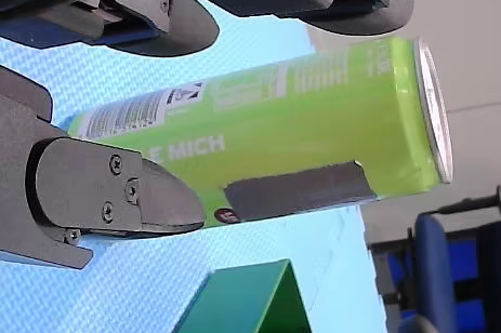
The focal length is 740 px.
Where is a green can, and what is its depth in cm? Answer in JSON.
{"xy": [342, 127], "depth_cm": 24.0}
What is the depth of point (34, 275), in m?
0.246
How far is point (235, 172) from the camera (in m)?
0.252
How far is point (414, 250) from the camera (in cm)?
209.8
